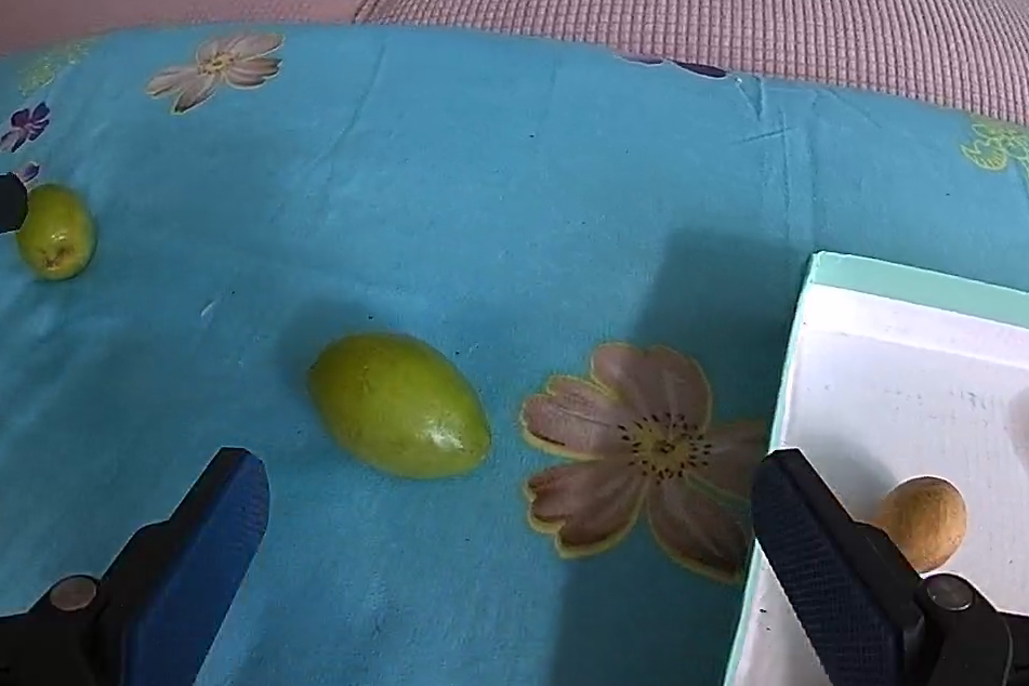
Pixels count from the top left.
Calling sorted(objects, key=lambda o: o.y) on pixel coordinates with y pointing down, which is first, the small tan round fruit at x=920, y=515 or the green fruit at x=391, y=398?
The green fruit
If this photo were flipped top-to-bottom, would the small tan round fruit at x=920, y=515 be to the right or left of the green fruit at x=391, y=398?
Right
Seen from the camera, does reaching the green fruit at x=391, y=398 from its left put the hand between the small tan round fruit at x=920, y=515 and the green fruit at x=391, y=398?
No
